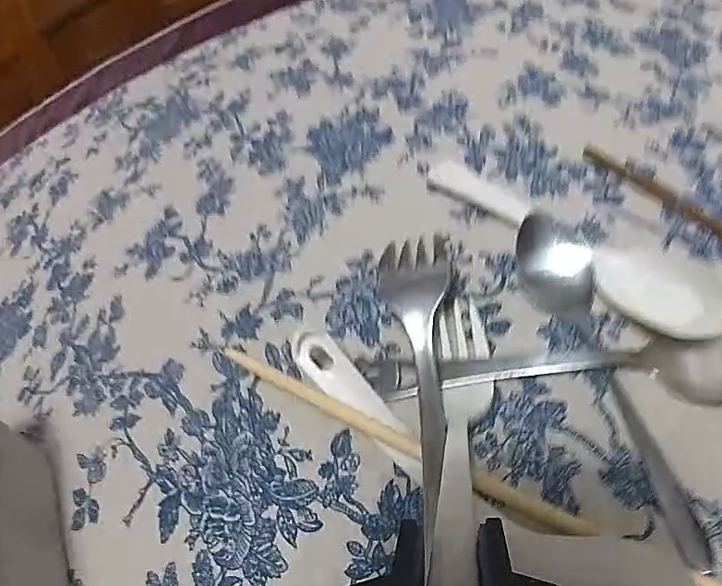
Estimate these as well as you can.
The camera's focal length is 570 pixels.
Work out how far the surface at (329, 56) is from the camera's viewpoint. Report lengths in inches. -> That's 15.7 in.
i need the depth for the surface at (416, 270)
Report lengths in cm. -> Around 22.8 cm.
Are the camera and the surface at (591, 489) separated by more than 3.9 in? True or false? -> True.
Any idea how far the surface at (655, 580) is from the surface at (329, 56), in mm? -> Somewhere around 389 mm.
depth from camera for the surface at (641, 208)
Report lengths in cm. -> 22.8 cm.
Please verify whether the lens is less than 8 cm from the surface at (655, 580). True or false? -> False.
